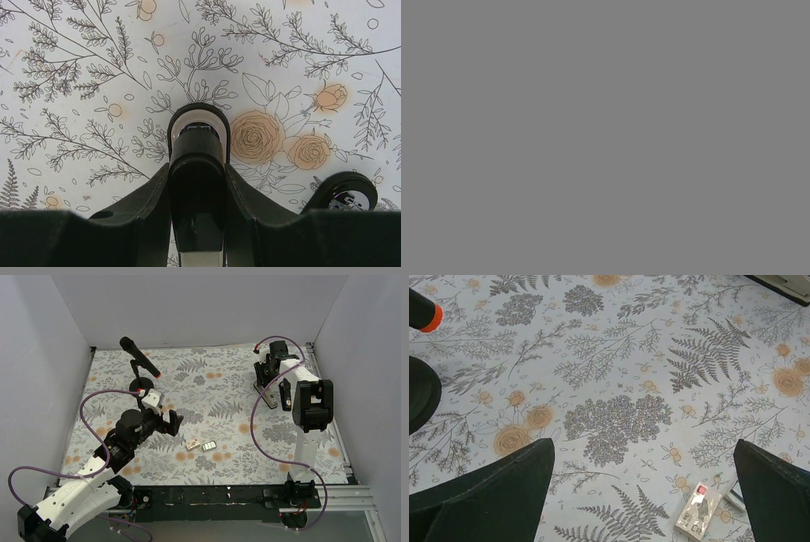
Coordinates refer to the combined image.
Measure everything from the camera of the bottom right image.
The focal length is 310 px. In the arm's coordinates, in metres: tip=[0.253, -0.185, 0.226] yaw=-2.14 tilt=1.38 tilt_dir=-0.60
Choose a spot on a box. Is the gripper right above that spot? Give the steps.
Box: at (699, 511)
Spot straight below the gripper: (622, 519)
Error right in the picture ~ 0.079 m
Error up in the picture ~ 0.007 m
Picture right, in the arm's axes = (cos(yaw), sin(yaw)) = (cos(-2.14), sin(-2.14)) = (-0.539, -0.842)
Picture up, in the arm's axes = (-sin(yaw), cos(yaw)) = (0.842, -0.539)
Move = error right * picture right + error up * picture up = 0.079 * (-0.539, -0.842) + 0.007 * (0.842, -0.539) = (-0.037, -0.070) m
Goal = tip + move = (0.253, -0.185) + (-0.037, -0.070) = (0.216, -0.255) m
Distance to move = sqrt((-0.037)**2 + (-0.070)**2) = 0.079 m
Lined up (within 0.02 m)? 0.079 >= 0.02, so no
